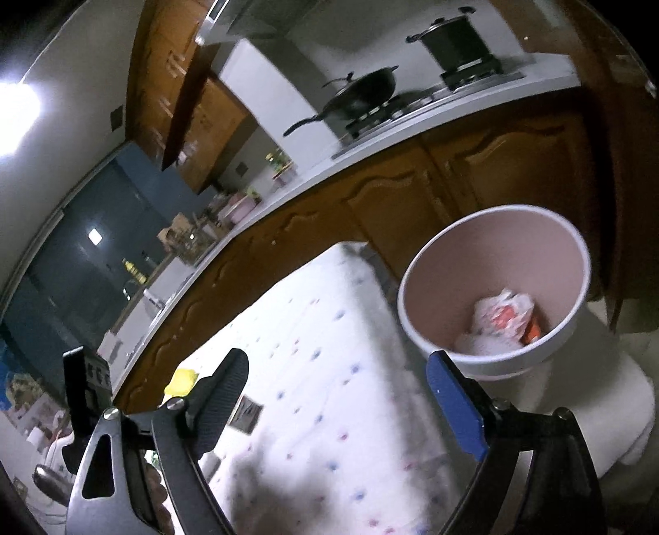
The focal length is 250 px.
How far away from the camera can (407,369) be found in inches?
9.97

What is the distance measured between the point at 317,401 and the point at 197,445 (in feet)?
0.696

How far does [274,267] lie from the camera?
1562 millimetres

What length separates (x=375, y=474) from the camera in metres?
0.156

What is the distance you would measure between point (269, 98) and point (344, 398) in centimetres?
127.2

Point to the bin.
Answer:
(574, 247)

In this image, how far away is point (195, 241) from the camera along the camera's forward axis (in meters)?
1.718

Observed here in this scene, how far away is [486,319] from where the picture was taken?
30.9 cm

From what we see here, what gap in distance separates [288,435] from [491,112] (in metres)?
0.713

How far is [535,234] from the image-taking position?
0.224 m

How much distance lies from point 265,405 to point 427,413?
8.41 inches

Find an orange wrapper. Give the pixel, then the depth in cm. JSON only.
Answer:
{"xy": [532, 332], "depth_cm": 25.4}

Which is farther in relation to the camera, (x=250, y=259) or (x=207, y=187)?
(x=207, y=187)

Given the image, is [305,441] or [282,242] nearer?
[305,441]

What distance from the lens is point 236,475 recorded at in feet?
0.759

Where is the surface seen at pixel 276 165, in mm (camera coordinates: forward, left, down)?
(1531, 387, -777)

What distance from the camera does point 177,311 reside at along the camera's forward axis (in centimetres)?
132.6

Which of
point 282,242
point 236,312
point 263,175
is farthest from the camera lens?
point 263,175

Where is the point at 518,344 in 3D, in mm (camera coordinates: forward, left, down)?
(255, -236, 80)
